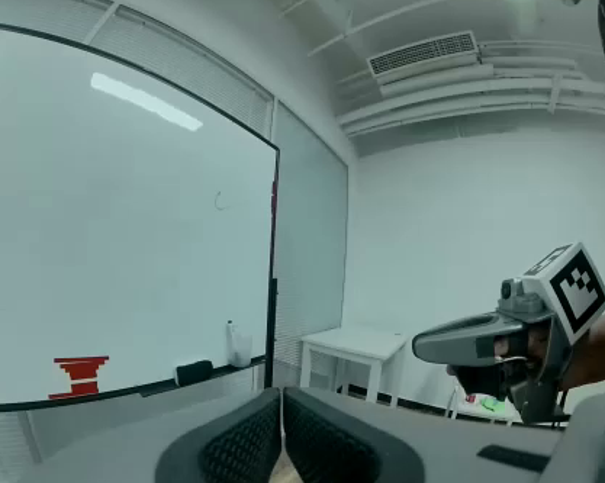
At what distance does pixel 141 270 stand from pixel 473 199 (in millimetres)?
2577

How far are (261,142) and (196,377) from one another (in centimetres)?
91.4

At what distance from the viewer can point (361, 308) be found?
2127 millimetres

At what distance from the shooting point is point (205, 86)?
1.003m

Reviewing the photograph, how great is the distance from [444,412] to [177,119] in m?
2.765

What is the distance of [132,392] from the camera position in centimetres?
37.9

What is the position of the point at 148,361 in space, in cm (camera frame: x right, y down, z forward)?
(-40.8, 30.8, 43.7)

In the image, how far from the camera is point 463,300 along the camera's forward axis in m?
1.752

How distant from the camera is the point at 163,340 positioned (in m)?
0.484

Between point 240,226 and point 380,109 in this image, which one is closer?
point 240,226

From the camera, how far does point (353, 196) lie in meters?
2.375

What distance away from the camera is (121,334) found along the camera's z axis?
0.396 metres

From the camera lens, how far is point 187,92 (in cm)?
62.6

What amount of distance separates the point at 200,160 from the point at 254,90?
974mm

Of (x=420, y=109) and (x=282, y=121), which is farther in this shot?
(x=420, y=109)

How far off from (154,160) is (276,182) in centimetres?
51.8

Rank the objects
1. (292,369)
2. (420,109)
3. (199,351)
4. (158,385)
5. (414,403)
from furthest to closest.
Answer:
(420,109) > (414,403) > (292,369) > (199,351) > (158,385)

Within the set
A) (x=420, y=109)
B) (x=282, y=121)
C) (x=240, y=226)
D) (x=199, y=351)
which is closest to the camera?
(x=199, y=351)

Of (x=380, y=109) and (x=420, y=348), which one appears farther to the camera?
(x=380, y=109)

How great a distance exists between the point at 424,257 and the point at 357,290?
2.393 ft

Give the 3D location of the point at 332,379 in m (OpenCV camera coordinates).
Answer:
(0.332, 1.340, 1.887)

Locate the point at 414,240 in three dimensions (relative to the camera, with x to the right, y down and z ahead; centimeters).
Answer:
(109.3, -4.0, 208.7)

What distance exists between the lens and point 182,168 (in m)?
0.597
